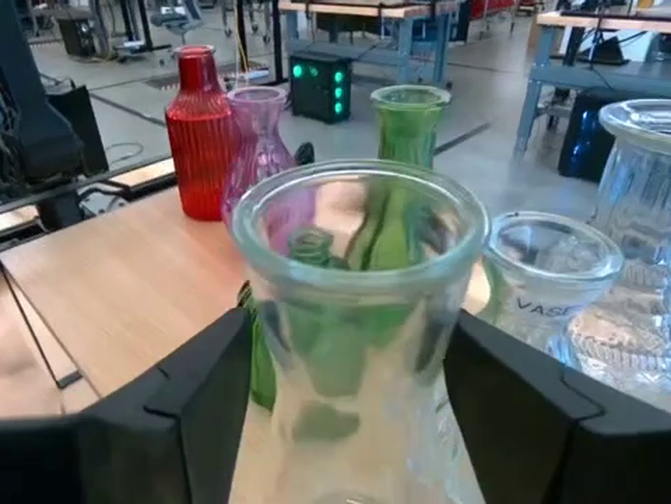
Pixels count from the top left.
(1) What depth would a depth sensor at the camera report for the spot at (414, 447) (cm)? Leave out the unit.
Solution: 10.8
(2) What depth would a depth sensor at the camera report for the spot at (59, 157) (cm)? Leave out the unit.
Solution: 54.7
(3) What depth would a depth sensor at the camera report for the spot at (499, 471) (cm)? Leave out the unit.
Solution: 7.8
